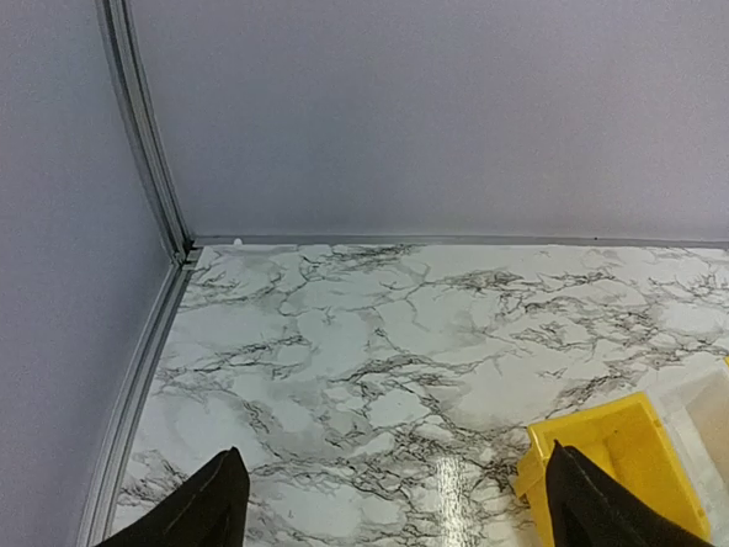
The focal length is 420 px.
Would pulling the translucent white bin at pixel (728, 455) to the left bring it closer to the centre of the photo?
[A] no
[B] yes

B

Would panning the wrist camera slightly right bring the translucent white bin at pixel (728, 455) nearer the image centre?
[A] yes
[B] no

A

